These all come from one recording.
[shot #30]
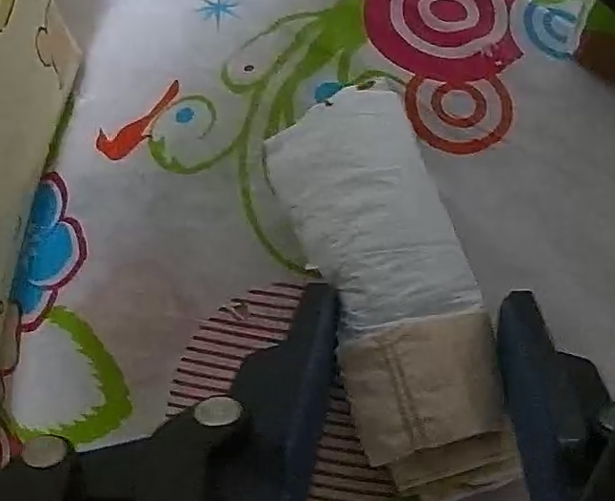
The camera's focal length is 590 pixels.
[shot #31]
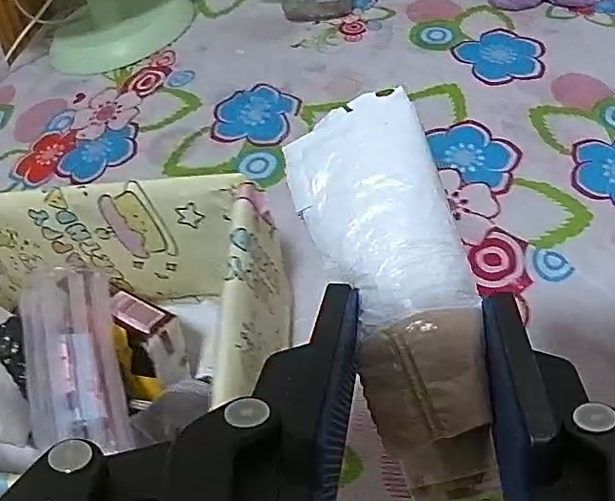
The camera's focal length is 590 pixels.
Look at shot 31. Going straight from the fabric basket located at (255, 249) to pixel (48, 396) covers 11.6 cm.
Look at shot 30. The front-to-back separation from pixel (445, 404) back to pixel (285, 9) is 7.0 cm.
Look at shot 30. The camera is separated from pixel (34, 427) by 12.8 cm.
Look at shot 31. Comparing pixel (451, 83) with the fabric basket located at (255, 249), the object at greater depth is pixel (451, 83).
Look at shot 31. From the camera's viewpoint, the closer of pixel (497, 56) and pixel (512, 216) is pixel (512, 216).
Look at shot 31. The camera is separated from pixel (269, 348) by 25.4 cm.
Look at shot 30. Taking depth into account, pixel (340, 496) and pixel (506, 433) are 3.6 cm apart.
